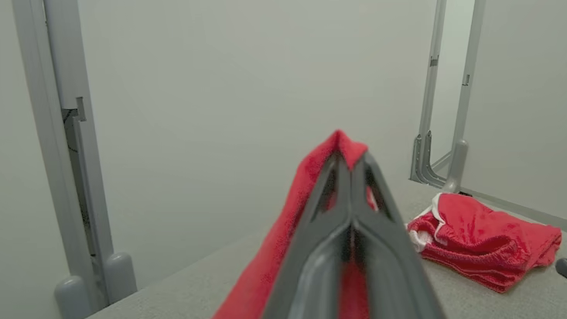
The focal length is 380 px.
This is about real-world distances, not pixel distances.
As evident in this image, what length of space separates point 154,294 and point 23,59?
33.3cm

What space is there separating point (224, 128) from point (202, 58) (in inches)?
5.37

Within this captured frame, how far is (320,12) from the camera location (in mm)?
792

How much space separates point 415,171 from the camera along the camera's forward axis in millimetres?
1290

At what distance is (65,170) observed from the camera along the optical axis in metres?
0.589

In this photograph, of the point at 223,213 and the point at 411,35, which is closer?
the point at 223,213

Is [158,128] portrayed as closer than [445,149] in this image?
Yes

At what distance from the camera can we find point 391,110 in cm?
109.0

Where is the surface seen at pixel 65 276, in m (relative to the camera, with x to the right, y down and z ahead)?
(-0.318, 0.173, 0.634)

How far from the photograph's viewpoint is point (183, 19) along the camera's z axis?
62.2 cm

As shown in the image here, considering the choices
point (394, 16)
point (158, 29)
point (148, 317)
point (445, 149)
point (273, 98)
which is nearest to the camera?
point (148, 317)

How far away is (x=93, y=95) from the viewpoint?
1.912ft

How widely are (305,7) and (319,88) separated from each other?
0.600 feet

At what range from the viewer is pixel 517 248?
351 millimetres

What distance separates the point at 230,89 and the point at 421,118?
747 mm

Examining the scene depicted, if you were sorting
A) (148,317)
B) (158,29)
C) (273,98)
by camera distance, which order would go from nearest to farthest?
(148,317) → (158,29) → (273,98)

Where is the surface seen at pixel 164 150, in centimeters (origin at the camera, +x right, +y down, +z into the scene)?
(-19.3, -1.6, 67.7)

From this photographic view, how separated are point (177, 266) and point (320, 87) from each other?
0.468 m

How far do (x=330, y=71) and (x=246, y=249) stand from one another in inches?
20.54

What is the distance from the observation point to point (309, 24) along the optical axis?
784 millimetres

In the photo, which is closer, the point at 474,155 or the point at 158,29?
the point at 158,29

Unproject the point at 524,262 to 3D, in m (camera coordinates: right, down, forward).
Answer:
(0.240, 0.106, 0.348)

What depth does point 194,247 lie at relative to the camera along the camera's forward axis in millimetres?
785
